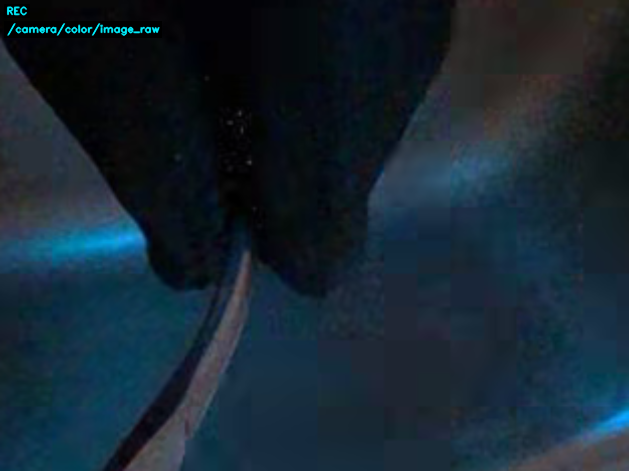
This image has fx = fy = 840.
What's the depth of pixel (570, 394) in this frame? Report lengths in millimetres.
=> Approximately 360 millimeters
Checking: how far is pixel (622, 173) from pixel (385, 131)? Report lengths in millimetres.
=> Approximately 342 millimeters
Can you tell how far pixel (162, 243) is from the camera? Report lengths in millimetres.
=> Approximately 86 millimeters
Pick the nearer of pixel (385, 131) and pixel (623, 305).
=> Pixel (385, 131)
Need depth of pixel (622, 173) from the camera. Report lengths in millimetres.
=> Approximately 386 millimeters
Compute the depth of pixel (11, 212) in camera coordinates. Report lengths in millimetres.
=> Approximately 344 millimeters
